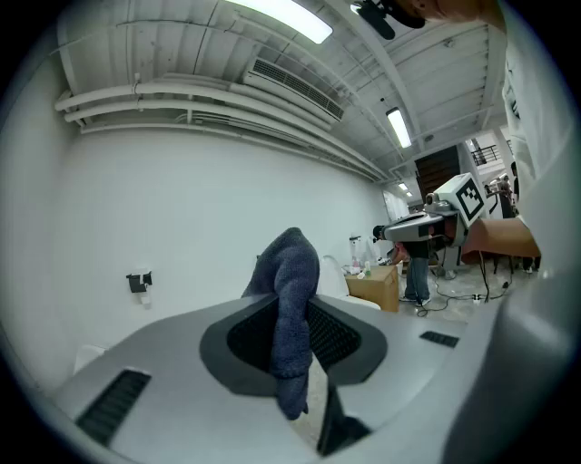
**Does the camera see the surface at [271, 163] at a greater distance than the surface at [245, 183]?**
yes

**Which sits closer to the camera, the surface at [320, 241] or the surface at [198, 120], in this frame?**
the surface at [198, 120]

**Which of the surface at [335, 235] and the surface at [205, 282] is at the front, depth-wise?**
the surface at [205, 282]

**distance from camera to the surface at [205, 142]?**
3.9 ft

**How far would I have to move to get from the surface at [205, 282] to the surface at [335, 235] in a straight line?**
6.1 ft

